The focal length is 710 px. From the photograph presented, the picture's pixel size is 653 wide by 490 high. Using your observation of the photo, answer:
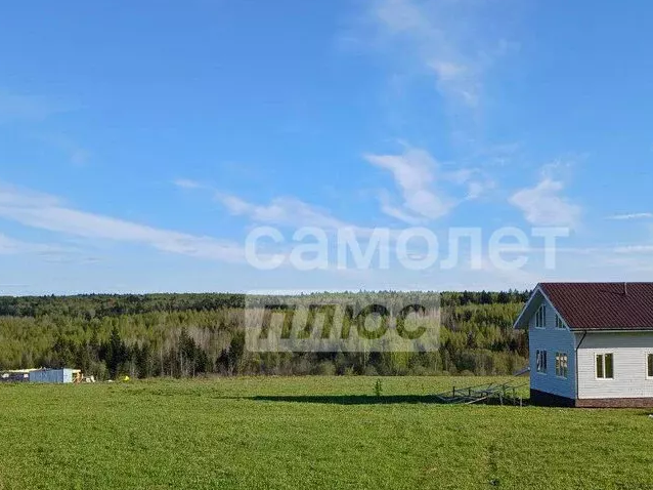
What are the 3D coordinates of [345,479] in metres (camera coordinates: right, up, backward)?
(0.32, -3.97, -11.82)

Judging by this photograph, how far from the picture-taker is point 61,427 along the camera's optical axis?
19.9 m

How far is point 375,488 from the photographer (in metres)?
11.1

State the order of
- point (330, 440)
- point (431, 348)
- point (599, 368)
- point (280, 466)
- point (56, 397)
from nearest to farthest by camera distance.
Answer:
point (280, 466)
point (330, 440)
point (599, 368)
point (56, 397)
point (431, 348)

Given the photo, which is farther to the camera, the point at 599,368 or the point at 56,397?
the point at 56,397

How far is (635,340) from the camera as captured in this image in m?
24.5

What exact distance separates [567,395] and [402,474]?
578 inches

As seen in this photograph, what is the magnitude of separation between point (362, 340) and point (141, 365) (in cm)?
2434

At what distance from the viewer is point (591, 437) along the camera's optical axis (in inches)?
647

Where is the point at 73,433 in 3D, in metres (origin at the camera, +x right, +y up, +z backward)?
(-6.45, -4.85, -18.65)

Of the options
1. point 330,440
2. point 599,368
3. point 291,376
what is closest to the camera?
point 330,440

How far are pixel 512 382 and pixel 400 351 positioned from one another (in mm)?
36388

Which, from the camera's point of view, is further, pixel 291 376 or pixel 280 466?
pixel 291 376

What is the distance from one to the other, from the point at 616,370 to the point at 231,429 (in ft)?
45.7

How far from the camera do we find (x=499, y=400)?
90.7 ft

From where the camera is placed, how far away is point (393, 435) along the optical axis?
57.1ft

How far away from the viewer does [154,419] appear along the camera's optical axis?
22255mm

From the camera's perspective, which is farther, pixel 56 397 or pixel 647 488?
pixel 56 397

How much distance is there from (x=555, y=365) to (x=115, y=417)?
1587 cm

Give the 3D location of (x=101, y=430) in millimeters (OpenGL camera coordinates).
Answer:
(-5955, -4962, -19347)

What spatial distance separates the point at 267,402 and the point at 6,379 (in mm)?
44858

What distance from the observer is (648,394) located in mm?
24296

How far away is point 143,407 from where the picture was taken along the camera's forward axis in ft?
89.8
